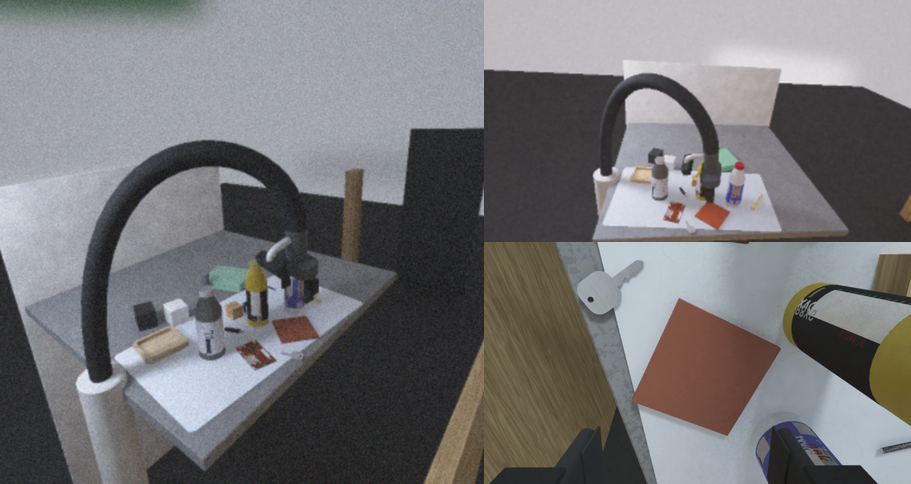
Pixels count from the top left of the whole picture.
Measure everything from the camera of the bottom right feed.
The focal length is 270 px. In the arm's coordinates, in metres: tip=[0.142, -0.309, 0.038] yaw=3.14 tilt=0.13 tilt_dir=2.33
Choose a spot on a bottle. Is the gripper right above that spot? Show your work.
Bottle: at (857, 339)
Spot straight below the gripper: (675, 358)
Offset right in the image ≈ 0.083 m
Offset up in the image ≈ 0.035 m
Image right, in the arm's axes = (cos(yaw), sin(yaw)) = (cos(3.14), sin(3.14)) = (-1.000, 0.002)
Image up, in the arm's axes = (-sin(yaw), cos(yaw)) = (-0.002, -1.000)
Move = offset right × image right + offset up × image up = 0.083 × (-1.000, 0.002) + 0.035 × (-0.002, -1.000) = (-0.083, -0.035) m
Target = tip + move = (0.142, -0.309) + (-0.083, -0.035) = (0.059, -0.344) m
Distance to move = √((-0.083)² + (-0.035)²) = 0.090 m
Lined up (within 0.02 m)? 0.090 ≥ 0.02, so no
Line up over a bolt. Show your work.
Bolt: at (895, 448)
Spot straight below the gripper: (675, 358)
Offset right in the image ≈ 0.208 m
Offset up in the image ≈ -0.098 m
Image right, in the arm's axes = (cos(yaw), sin(yaw)) = (cos(3.14), sin(3.14)) = (-1.000, 0.002)
Image up, in the arm's axes = (-sin(yaw), cos(yaw)) = (-0.002, -1.000)
Move = offset right × image right + offset up × image up = 0.208 × (-1.000, 0.002) + (-0.098) × (-0.002, -1.000) = (-0.208, 0.098) m
Target = tip + move = (0.142, -0.309) + (-0.208, 0.098) = (-0.066, -0.211) m
Distance to move = √((-0.208)² + 0.098²) = 0.230 m
Lined up before moving (within 0.02 m)? 0.230 ≥ 0.02, so no
